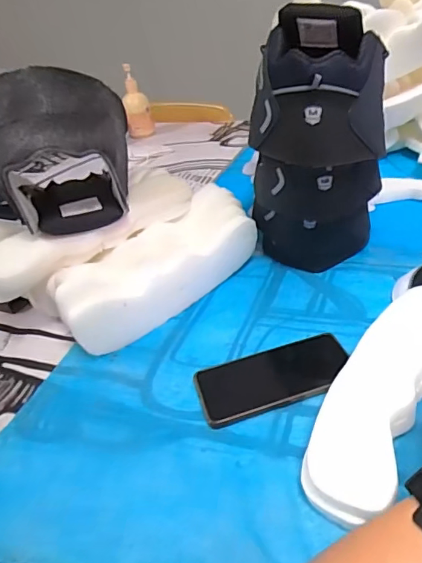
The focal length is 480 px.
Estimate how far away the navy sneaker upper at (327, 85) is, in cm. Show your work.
Edges: (317, 4), (317, 168)
Physical span ~ 18.3 cm
Span in pixels = 168 - 4 = 164 px
Distance from the camera = focal length * physical span / span in pixels = 480 * 18.3 / 164 = 53.6 cm
